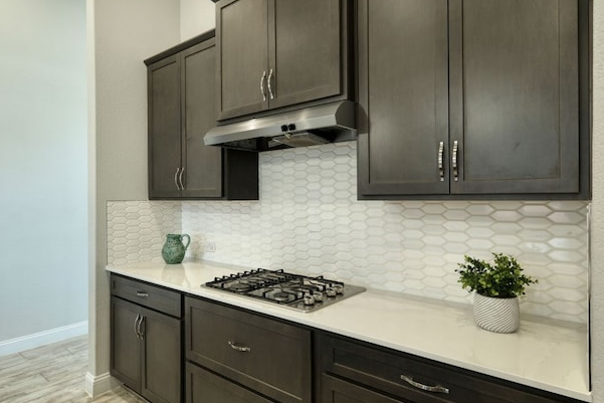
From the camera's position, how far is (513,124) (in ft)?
4.23

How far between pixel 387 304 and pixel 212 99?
170 cm

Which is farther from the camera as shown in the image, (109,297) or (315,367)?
(109,297)

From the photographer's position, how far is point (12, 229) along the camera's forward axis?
335 centimetres

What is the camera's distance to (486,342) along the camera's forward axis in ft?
4.21

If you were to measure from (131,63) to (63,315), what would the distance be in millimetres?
2651

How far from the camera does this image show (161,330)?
2.25m

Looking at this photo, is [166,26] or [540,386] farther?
[166,26]

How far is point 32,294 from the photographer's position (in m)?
3.49

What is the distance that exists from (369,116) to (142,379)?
2.21 metres

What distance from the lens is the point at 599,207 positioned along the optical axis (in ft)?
3.03

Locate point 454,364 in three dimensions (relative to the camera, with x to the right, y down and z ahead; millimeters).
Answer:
(479, 512, 1149)

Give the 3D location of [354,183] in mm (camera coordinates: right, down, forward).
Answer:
(297, -103, 2084)

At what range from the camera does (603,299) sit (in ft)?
2.98

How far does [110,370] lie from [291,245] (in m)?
1.73

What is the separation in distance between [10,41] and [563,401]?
15.1 feet

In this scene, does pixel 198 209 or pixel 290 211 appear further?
pixel 198 209

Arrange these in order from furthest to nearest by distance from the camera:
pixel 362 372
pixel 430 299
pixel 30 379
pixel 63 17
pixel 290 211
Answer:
pixel 63 17 > pixel 30 379 > pixel 290 211 > pixel 430 299 > pixel 362 372

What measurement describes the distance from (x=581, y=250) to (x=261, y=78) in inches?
65.7

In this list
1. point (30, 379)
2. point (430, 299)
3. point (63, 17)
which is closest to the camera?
point (430, 299)

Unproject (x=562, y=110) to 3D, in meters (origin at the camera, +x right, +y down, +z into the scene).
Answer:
(0.84, -0.30, 1.20)

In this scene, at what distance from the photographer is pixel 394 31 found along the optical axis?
1562mm

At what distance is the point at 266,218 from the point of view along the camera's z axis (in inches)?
100
